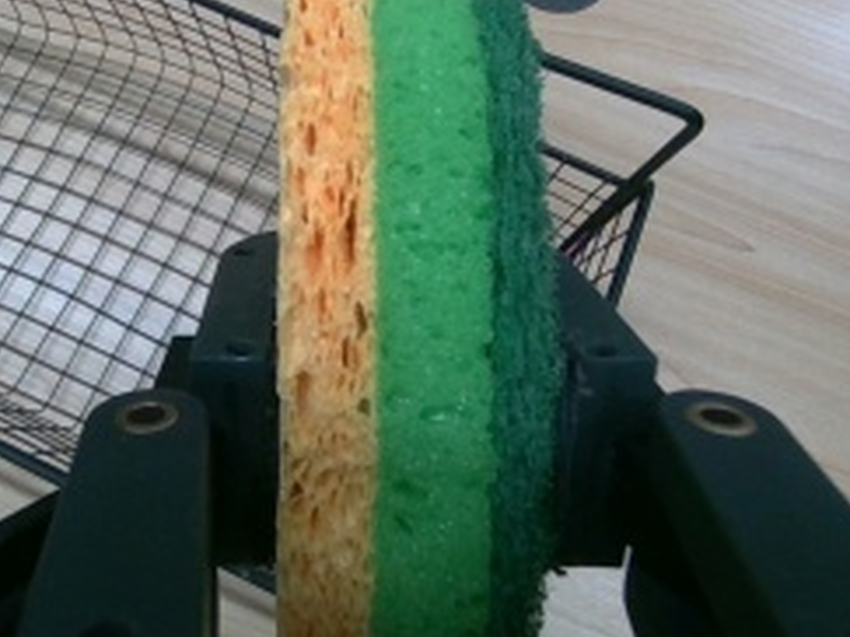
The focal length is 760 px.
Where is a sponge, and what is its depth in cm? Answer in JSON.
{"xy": [418, 330], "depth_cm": 7.1}
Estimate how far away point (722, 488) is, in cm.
6.2
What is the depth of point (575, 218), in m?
0.293
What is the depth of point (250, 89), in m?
0.313
